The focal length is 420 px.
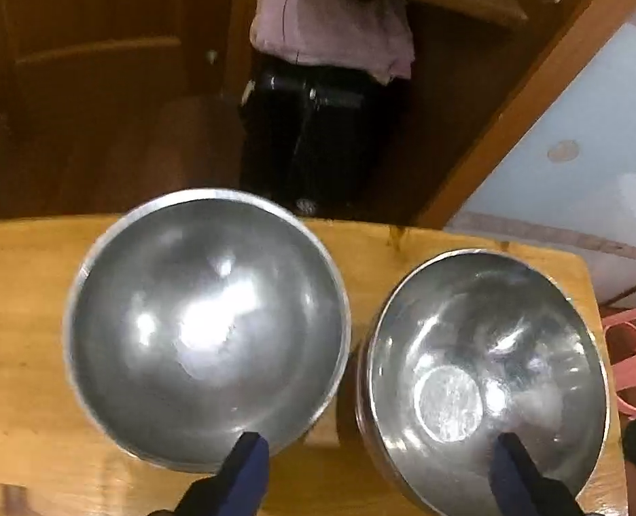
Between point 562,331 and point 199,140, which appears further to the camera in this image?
point 199,140

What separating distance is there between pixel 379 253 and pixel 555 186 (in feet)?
1.61

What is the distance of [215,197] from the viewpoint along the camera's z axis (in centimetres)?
17.1

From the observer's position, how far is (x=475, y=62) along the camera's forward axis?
1.590 ft

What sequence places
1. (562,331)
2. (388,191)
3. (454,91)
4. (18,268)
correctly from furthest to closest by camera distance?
(388,191) > (454,91) > (18,268) > (562,331)

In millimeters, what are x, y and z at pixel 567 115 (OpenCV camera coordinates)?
(302, -196, 442)

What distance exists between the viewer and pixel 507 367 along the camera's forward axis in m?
0.18

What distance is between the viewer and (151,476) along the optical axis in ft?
0.54

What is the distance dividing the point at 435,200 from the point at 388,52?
0.948 ft

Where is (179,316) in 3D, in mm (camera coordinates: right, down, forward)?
(-58, 22, 168)

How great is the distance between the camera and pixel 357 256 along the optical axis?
9.36 inches

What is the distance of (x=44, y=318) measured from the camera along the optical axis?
190mm

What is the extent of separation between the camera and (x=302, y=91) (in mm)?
693

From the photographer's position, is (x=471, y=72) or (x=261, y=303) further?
(x=471, y=72)

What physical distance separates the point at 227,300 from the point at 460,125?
46.6 cm

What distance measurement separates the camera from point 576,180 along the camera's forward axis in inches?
22.29

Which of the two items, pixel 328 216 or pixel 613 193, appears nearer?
pixel 613 193

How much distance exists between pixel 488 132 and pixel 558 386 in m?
0.38

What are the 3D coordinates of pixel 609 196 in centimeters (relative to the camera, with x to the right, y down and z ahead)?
(49.3, -13.0, 59.5)

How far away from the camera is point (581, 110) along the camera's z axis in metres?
0.43

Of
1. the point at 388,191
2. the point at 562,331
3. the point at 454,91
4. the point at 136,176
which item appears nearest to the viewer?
the point at 562,331

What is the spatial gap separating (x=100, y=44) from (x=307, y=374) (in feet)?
3.96

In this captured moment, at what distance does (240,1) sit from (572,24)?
0.84 meters
